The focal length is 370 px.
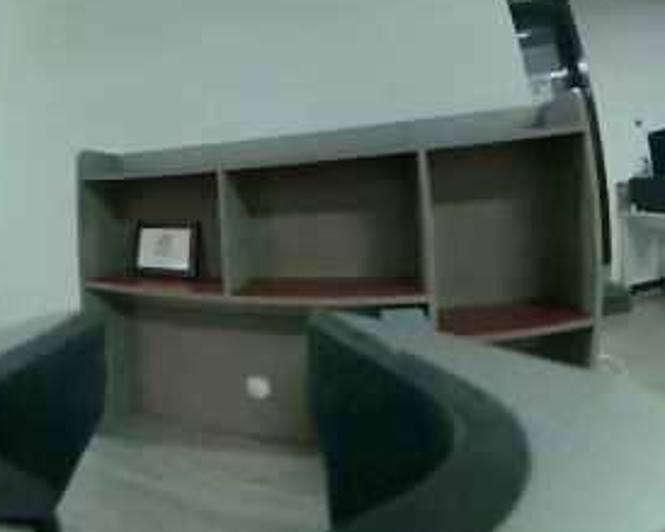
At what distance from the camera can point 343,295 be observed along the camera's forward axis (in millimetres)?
593

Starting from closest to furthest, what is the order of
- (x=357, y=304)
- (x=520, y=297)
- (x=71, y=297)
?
(x=357, y=304), (x=520, y=297), (x=71, y=297)

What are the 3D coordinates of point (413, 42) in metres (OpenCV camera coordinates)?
(0.175, -0.392, 0.616)

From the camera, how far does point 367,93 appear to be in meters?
0.641

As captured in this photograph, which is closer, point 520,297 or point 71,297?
point 520,297

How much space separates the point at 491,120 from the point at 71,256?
95.2cm

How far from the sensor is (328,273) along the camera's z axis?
2.284 ft

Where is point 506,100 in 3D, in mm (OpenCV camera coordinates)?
(329, -269, 631)

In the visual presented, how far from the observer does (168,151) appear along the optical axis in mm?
649

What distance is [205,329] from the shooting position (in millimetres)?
739

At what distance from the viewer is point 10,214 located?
0.760 metres

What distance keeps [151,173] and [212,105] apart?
0.680ft

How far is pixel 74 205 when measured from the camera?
73.6 cm

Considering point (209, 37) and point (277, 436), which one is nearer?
point (209, 37)

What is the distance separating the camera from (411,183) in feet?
2.085

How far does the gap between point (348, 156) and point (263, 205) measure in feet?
0.709

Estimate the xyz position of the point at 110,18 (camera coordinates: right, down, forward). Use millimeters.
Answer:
(-509, -576, 621)

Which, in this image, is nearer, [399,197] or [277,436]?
[399,197]

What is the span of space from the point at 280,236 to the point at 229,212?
0.135 meters

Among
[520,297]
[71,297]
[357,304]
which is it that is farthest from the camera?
[71,297]

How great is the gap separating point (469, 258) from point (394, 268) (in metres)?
0.130

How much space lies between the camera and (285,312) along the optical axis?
71.8 cm

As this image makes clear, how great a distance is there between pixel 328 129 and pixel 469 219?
11.36 inches
